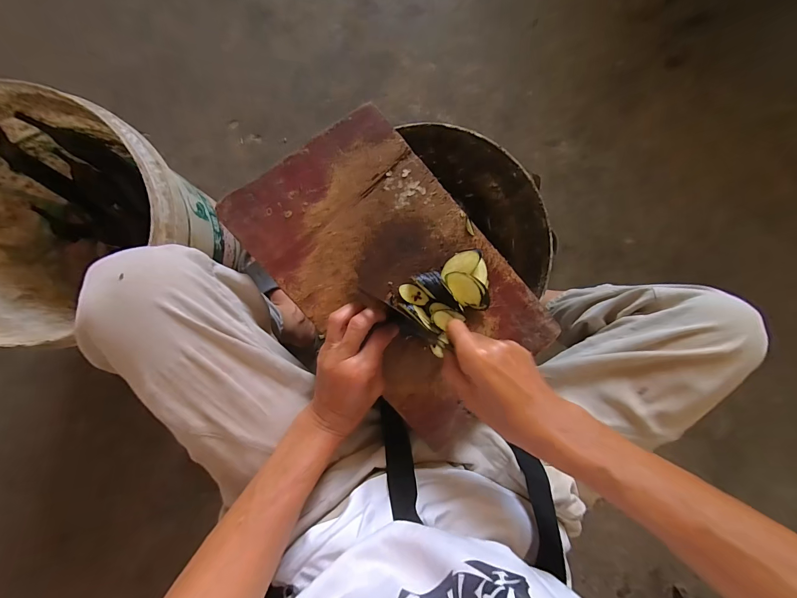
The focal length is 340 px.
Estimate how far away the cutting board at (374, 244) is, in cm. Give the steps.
Endpoints: (240, 187), (460, 429)
Real span ≈ 37.0 cm
Span in pixels = √((460 − 240)² + (429 − 187)²) = 327 px
Depth = focal length × real span ÷ span in pixels = 340 × 37.0 ÷ 327 = 38.5 cm
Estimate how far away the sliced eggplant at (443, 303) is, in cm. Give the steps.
Endpoints: (402, 310), (480, 252)
Real span ≈ 10.9 cm
Span in pixels = √((480 − 402)² + (310 − 252)²) = 97 px
Depth = focal length × real span ÷ span in pixels = 340 × 10.9 ÷ 97 = 38.2 cm
